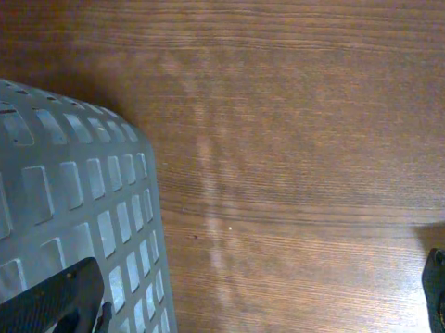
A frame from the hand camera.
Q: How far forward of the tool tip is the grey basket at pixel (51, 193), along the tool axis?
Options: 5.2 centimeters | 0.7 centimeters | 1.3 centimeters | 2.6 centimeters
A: 5.2 centimeters
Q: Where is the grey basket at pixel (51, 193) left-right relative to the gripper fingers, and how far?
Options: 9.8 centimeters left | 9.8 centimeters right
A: 9.8 centimeters left
